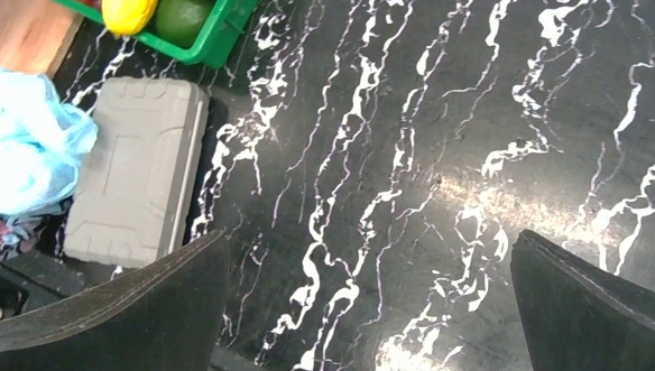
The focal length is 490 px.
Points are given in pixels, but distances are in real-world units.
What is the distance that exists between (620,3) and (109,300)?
0.500 m

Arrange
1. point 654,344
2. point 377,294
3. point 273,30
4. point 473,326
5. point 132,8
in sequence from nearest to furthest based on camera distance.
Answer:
point 654,344 < point 473,326 < point 377,294 < point 132,8 < point 273,30

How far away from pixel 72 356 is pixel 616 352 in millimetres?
88

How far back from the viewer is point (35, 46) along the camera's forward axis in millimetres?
653

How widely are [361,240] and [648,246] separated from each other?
255 mm

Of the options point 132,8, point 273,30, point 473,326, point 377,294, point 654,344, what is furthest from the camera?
point 273,30

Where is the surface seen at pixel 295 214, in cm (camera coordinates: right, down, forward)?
(-3.1, 3.0, 50.3)

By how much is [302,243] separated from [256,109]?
0.158 m

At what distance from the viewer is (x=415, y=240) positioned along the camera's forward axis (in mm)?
457

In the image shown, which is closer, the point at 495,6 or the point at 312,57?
the point at 495,6

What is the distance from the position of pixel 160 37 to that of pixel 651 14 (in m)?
0.492

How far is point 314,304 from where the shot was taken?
48.0 centimetres

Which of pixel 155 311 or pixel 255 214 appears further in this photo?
pixel 255 214

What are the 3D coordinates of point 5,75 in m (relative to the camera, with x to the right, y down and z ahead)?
(-0.330, -0.113, 0.530)

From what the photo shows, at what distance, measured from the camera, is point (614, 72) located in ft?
1.380

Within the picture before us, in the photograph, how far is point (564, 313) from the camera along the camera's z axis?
102 mm

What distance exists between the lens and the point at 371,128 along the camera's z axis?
49.2 cm

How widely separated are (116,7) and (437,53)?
0.325 meters

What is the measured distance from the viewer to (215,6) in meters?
0.505

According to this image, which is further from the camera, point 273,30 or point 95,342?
point 273,30

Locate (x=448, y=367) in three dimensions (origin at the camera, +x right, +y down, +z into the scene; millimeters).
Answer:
(108, 162, 428)

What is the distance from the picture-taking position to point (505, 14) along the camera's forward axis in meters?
0.465

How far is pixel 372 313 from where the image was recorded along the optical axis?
1.506ft
